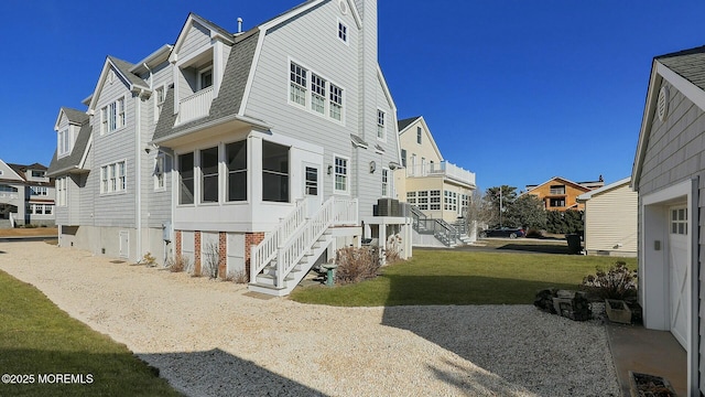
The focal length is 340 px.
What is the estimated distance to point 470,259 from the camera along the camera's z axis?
1745 centimetres

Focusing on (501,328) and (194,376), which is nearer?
(194,376)

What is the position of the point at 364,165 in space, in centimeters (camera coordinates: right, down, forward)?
(54, -152, 1614)

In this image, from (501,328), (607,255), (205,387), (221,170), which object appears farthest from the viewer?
(607,255)

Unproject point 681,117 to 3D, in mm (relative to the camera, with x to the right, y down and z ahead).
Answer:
(4261, -1049, 4461)

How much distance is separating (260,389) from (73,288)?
9169 mm

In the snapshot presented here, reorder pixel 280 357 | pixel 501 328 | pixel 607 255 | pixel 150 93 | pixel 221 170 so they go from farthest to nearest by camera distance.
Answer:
pixel 607 255, pixel 150 93, pixel 221 170, pixel 501 328, pixel 280 357

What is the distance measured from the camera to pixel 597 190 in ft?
64.7

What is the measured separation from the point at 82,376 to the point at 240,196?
791cm

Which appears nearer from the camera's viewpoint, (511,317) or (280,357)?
(280,357)

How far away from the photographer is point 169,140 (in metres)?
13.1

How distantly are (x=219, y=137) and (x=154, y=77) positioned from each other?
6.94 m

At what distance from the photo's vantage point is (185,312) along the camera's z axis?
7.84 m

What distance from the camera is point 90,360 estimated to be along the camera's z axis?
191 inches

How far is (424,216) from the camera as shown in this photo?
27.3 metres

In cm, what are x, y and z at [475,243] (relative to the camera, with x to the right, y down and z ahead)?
(1036, 376, 2903)

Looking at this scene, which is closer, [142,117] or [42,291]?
[42,291]

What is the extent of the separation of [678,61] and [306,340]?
22.2ft

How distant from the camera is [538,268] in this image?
48.1 feet

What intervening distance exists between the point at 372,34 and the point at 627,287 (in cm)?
1458

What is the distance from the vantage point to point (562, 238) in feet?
121

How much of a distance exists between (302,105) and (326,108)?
4.67ft

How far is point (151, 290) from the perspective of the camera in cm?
1009
